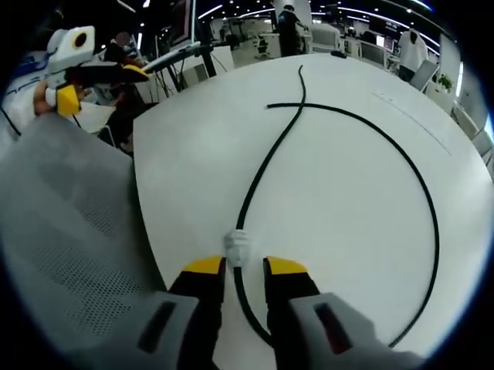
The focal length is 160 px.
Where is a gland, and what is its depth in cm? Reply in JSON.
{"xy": [237, 247], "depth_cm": 13.6}
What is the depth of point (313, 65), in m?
0.454
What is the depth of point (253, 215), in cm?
15.8
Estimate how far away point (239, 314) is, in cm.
10.4
